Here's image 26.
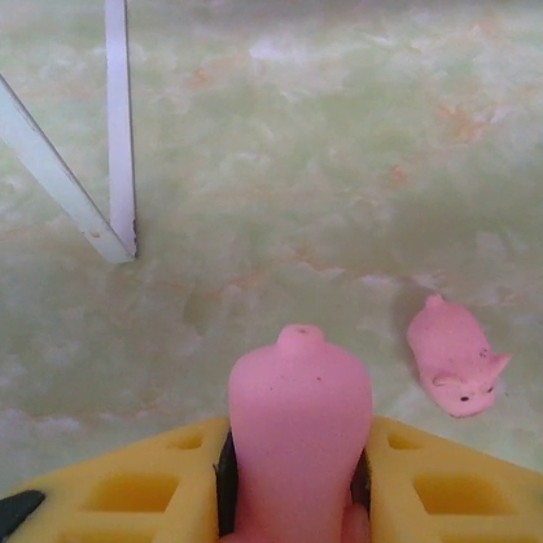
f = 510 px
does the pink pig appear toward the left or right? right
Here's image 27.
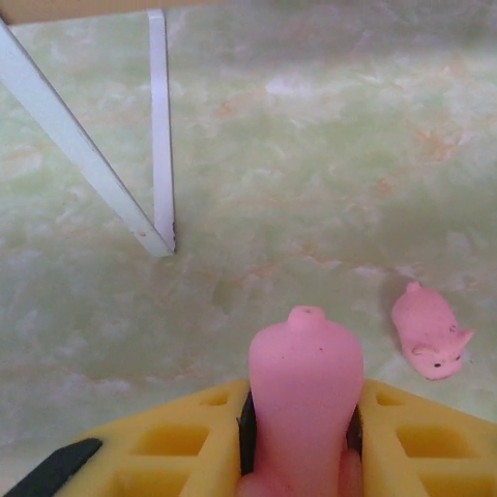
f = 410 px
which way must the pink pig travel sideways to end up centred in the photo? left
